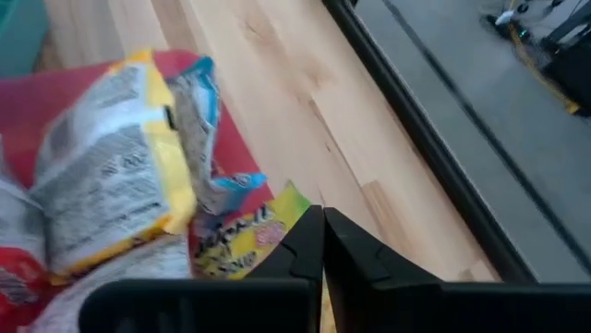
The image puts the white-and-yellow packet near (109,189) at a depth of 16.1 cm.
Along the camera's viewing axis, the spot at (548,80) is 221.2 cm out.
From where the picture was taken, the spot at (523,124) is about 191.7 cm away.
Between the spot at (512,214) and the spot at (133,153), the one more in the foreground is the spot at (133,153).
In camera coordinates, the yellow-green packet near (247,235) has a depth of 17.2 cm.
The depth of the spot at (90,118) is 17.9 cm.
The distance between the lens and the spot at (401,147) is 34.9 cm.
